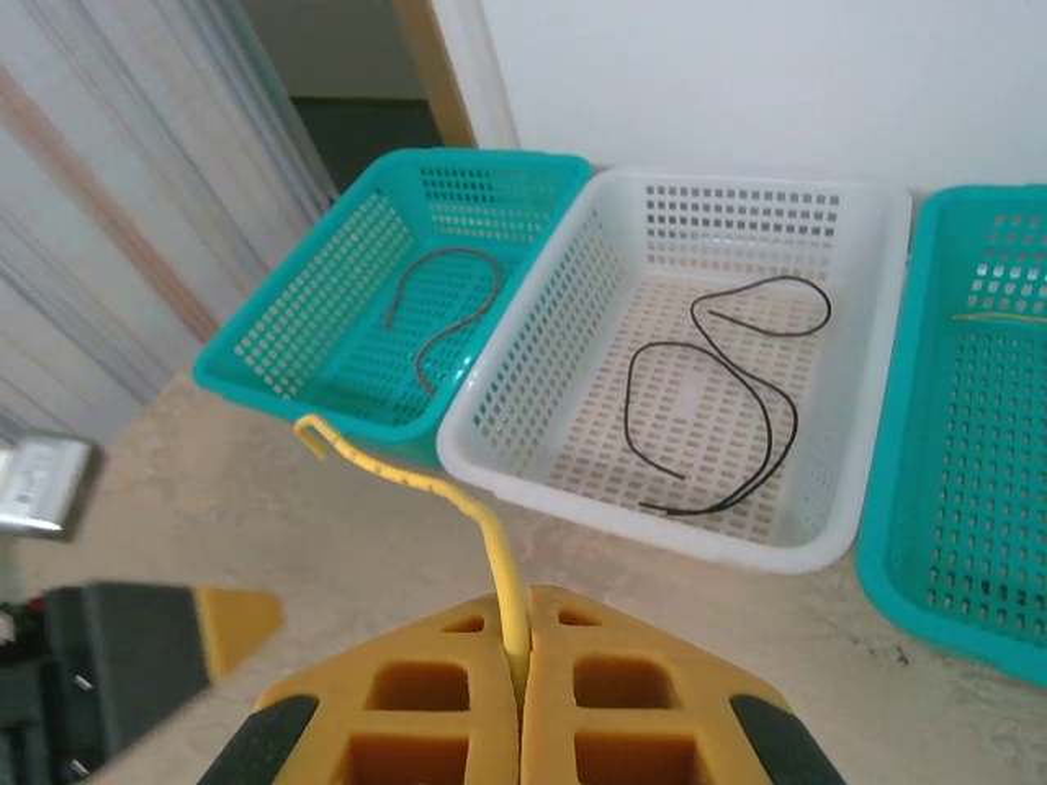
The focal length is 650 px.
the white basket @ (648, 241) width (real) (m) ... 0.265
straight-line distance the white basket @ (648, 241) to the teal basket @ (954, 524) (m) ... 0.349
